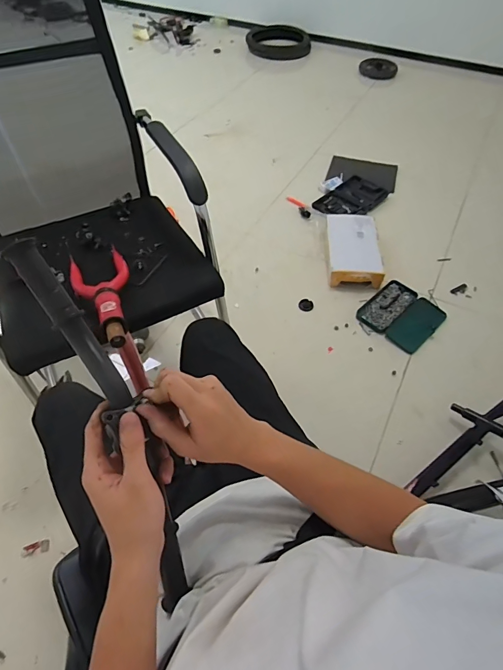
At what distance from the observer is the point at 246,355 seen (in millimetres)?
777

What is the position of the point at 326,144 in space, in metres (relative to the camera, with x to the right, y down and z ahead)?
(0.417, -1.058, 2.204)

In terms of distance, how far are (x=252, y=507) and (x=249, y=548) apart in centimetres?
5.5

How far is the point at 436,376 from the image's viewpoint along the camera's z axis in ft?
4.161

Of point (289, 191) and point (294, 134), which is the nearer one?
point (289, 191)

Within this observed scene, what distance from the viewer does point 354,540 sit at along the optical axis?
436 millimetres

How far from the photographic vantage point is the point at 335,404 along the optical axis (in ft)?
4.262

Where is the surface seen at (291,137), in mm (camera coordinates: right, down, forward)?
(237, -1163, 2336)

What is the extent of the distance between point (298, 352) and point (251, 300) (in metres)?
0.276

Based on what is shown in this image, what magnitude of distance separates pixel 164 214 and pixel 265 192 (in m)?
0.957

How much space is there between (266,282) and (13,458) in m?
1.063

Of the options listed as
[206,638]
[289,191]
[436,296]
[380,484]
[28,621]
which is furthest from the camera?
[289,191]

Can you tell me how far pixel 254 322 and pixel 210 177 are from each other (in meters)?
1.019

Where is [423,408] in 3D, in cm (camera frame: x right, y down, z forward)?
(52.5, 22.3, 121.3)

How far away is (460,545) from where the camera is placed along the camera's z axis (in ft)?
1.074

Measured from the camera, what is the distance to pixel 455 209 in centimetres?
169.7

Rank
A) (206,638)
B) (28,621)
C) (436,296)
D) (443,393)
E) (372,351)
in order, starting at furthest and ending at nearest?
1. (436,296)
2. (372,351)
3. (443,393)
4. (28,621)
5. (206,638)

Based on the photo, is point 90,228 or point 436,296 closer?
point 90,228

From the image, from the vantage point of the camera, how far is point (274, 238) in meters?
1.749

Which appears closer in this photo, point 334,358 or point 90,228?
point 90,228

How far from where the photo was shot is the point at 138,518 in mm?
341

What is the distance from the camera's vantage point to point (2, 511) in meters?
1.026

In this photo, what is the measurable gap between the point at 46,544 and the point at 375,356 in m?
1.085
